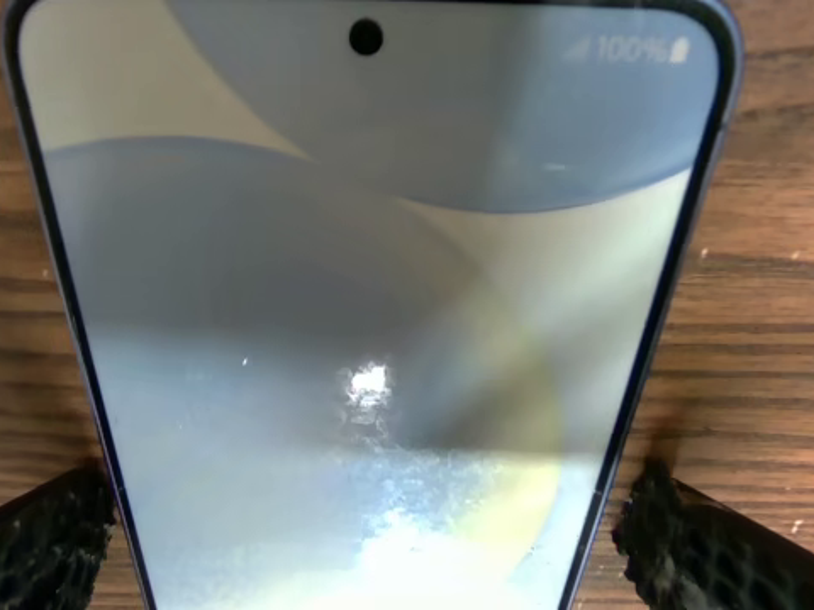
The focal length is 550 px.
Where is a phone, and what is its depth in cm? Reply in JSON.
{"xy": [360, 255], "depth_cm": 6.9}
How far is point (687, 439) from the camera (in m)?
0.089
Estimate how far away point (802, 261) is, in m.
0.074
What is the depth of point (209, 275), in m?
0.074
